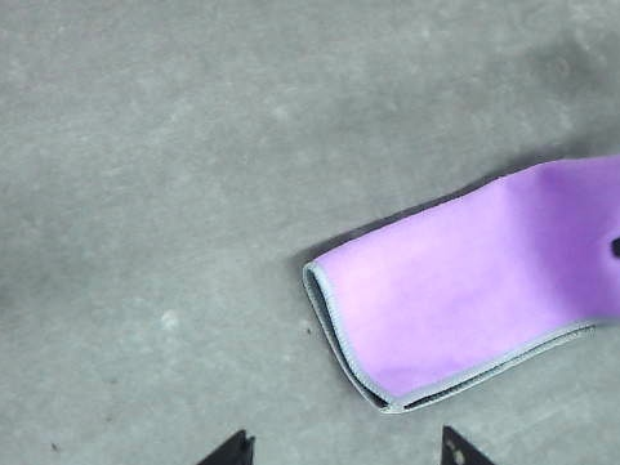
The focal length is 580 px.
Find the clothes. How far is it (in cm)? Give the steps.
Pixel: (484, 285)
Edge pixels: (471, 191), (538, 350)
Apparent span = sqrt((538 - 471)^2 + (350 - 191)^2) = 173 px
Actual span: about 11.5 cm
Depth = focal length * actual span / apparent span = 580 * 11.5 / 173 = 38.6 cm
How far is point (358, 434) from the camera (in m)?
0.354
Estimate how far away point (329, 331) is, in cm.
35.2
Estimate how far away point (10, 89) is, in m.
0.319
